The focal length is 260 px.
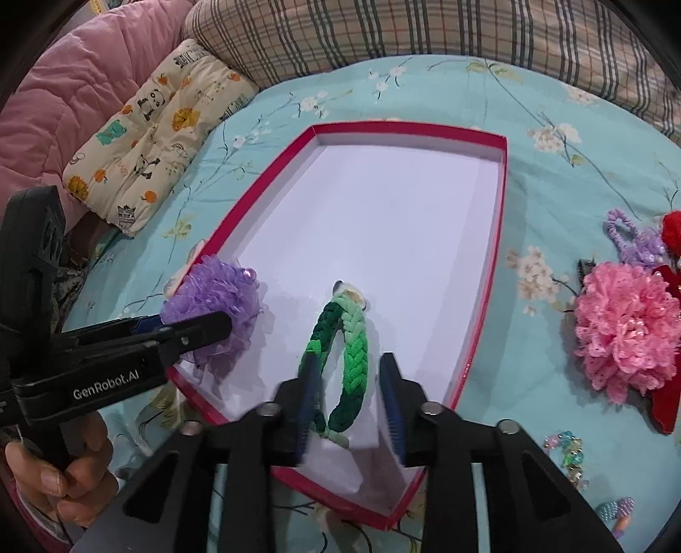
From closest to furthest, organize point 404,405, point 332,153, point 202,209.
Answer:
point 404,405 → point 332,153 → point 202,209

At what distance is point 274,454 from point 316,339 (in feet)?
0.280

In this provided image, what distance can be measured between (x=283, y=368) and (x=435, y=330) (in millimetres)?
96

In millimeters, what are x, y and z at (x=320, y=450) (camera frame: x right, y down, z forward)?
(-14, 89, 125)

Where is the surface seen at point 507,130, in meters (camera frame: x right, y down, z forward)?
(0.172, -0.170, 0.200)

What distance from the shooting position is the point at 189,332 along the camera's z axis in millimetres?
121

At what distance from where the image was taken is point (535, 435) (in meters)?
0.098

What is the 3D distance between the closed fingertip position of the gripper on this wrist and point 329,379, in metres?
0.025

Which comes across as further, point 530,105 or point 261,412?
point 530,105

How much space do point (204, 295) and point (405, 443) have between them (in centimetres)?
14.3

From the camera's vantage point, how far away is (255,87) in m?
0.426

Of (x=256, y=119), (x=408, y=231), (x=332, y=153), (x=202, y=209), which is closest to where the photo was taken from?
(x=408, y=231)

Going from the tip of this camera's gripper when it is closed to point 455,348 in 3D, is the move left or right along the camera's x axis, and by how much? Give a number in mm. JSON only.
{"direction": "right", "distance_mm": 60}

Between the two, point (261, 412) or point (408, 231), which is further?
point (408, 231)

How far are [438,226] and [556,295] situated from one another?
0.099 meters

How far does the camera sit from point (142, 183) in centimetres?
35.0

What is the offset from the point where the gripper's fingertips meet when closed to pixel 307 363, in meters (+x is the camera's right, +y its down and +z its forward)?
(-0.018, -0.004, -0.016)

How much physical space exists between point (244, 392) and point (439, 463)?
5.41 inches

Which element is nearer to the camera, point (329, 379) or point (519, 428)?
point (519, 428)

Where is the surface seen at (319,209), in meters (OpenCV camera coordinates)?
(-0.023, -0.071, 0.221)

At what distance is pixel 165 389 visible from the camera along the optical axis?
0.171 metres

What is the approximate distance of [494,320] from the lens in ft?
0.450

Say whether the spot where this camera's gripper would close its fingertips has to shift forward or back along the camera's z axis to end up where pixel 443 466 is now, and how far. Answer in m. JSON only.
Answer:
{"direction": "back", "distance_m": 0.075}

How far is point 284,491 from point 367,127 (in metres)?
0.314

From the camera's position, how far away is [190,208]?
307 mm

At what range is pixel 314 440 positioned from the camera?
12.9cm

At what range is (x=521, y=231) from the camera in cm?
16.0
